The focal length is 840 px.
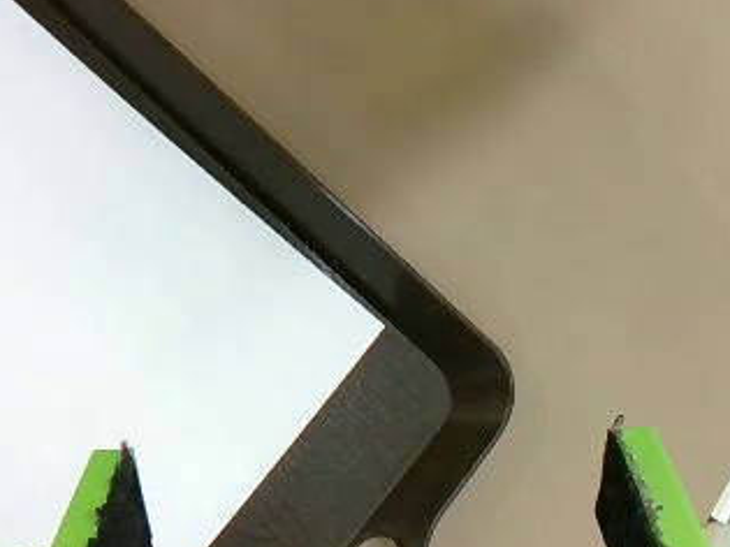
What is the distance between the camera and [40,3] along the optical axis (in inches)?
14.94

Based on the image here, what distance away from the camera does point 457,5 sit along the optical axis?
1.552ft

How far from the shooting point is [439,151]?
17.61 inches

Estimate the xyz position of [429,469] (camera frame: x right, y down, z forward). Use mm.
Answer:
(31, 94, 396)

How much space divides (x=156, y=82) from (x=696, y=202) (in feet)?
1.11

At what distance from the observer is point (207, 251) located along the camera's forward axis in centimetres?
38.6

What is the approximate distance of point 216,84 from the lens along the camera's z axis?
40.9 cm

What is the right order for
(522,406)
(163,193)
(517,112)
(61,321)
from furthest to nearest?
(517,112)
(522,406)
(163,193)
(61,321)

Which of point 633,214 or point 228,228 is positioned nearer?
point 228,228

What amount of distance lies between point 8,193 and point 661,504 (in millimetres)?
323

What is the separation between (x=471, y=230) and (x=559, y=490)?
0.483ft

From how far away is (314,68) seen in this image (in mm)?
432

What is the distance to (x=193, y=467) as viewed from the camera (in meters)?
0.36

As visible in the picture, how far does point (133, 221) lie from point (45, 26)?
0.356ft

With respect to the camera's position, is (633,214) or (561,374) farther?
(633,214)

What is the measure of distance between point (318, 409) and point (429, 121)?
0.17 metres

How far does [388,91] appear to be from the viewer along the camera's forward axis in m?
0.44

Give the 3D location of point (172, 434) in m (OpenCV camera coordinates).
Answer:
(-0.085, 0.072, 0.363)

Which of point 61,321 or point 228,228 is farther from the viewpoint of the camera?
point 228,228

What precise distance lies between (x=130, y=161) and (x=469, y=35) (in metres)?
0.21

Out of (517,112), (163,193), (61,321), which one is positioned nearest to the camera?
(61,321)

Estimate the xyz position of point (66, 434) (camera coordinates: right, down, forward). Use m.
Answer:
(-0.128, 0.072, 0.345)

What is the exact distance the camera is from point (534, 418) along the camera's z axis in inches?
17.13
